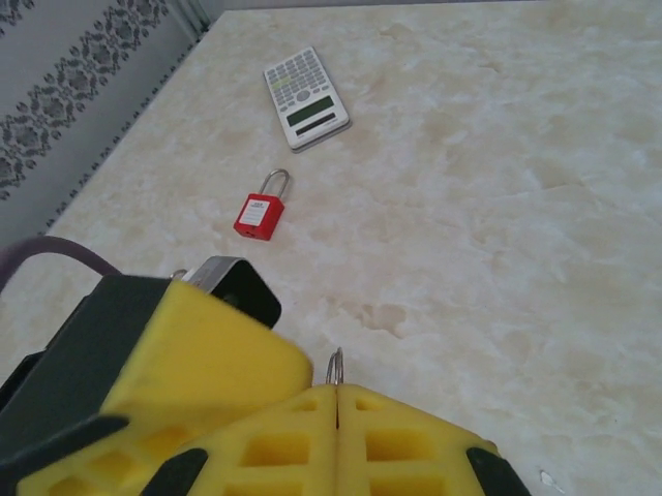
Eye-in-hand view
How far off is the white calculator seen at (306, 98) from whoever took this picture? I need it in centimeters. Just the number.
50.6
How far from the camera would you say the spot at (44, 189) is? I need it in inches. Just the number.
25.2
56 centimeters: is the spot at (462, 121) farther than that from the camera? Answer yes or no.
No
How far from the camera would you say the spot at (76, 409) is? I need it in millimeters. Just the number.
73
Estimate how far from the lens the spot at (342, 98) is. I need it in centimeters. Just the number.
50.7
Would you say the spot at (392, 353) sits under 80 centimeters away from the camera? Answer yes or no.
Yes
